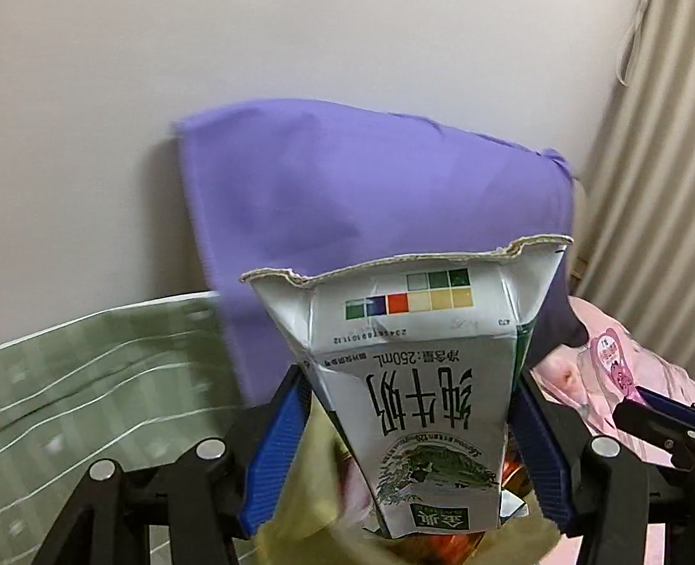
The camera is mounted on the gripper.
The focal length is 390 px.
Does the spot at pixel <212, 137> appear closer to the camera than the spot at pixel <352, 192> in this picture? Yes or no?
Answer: Yes
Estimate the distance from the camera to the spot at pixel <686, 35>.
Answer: Roughly 39.8 in.
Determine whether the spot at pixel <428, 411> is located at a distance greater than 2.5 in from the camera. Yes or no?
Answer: Yes
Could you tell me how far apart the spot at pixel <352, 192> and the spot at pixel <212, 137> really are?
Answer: 5.6 in
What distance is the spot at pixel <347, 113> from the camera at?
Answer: 15.6 in or so.
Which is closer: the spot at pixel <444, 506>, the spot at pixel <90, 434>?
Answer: The spot at pixel <444, 506>.
